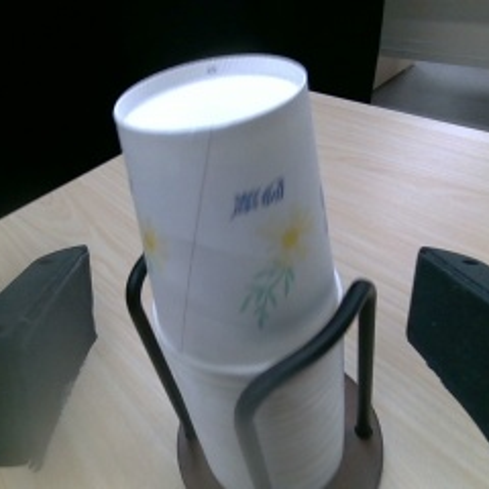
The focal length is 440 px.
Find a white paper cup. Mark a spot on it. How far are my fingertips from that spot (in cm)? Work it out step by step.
Where the fingertips would meet: pixel (246, 269), depth ≈ 11.2 cm
White paper cup: pixel (212, 119), depth ≈ 10.5 cm
Forward = object depth - fingertip depth = 10.5 - 11.2 = -0.7 cm
Right of the fingertips ≈ -0.8 cm
Down from the fingertips ≈ -3.6 cm
Total distance = √(forward² + right² + down²) = √((-0.7)² + (-0.8)² + (-3.6)²) = 3.8 cm
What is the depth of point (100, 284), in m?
0.37
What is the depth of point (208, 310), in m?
0.13
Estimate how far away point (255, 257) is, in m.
0.12
